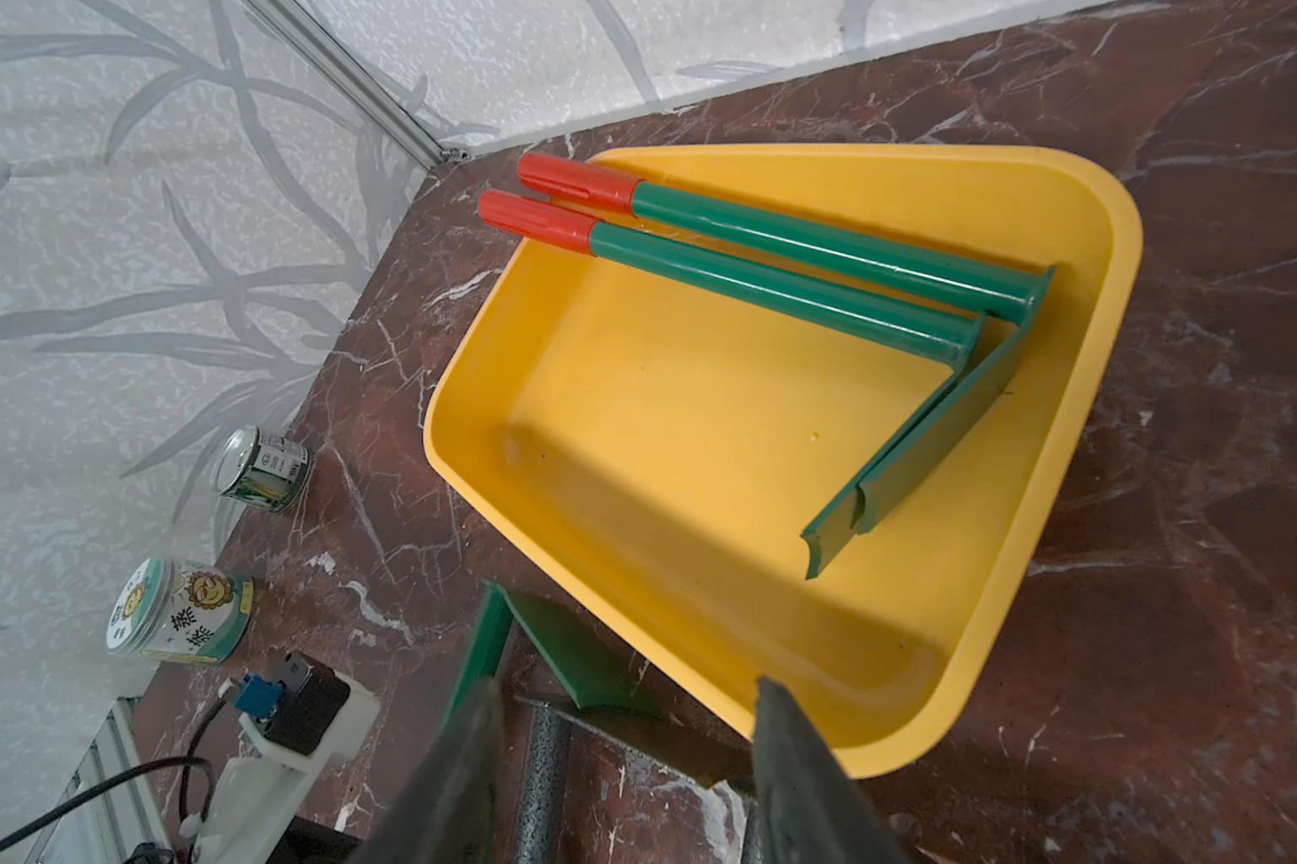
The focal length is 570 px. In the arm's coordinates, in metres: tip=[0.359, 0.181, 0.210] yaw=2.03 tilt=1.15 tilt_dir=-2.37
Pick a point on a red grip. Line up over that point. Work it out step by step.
Red grip: pixel (520, 216)
Going straight down, the gripper lands at: (896, 758)
Error right in the picture ≈ -0.159 m
Error up in the picture ≈ 0.304 m
Picture right, in the arm's axes = (cos(yaw), sin(yaw)) = (cos(2.03), sin(2.03)) = (-0.443, 0.896)
Picture up, in the arm's axes = (-sin(yaw), cos(yaw)) = (-0.896, -0.443)
Move = error right × picture right + error up × picture up = -0.159 × (-0.443, 0.896) + 0.304 × (-0.896, -0.443) = (-0.202, -0.277) m
Target = tip + move = (0.359, 0.181) + (-0.202, -0.277) = (0.157, -0.096) m
Length of the move = √((-0.202)² + (-0.277)²) = 0.343 m
Already lined up (within 0.02 m)? 0.343 ≥ 0.02, so no
